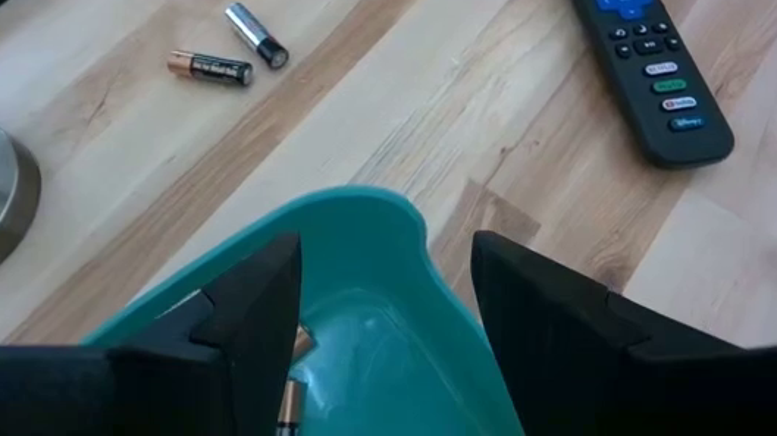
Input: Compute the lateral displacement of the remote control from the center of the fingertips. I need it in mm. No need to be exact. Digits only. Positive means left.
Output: -143
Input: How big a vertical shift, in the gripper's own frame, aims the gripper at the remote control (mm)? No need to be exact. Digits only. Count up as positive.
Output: 32
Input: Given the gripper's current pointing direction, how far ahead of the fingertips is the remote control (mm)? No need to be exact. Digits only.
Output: 149
